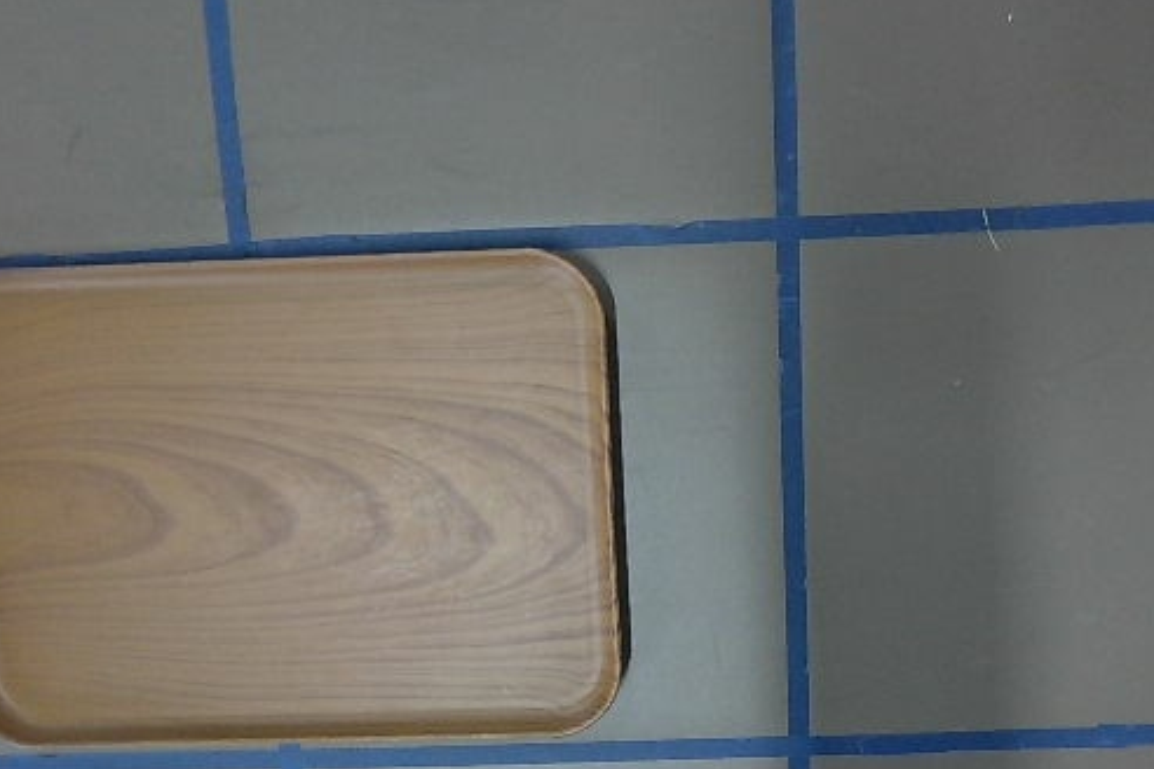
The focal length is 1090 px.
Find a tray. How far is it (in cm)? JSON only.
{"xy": [270, 500], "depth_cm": 50.2}
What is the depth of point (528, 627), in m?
0.51
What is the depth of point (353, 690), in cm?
51.5
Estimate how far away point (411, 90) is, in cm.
47.4
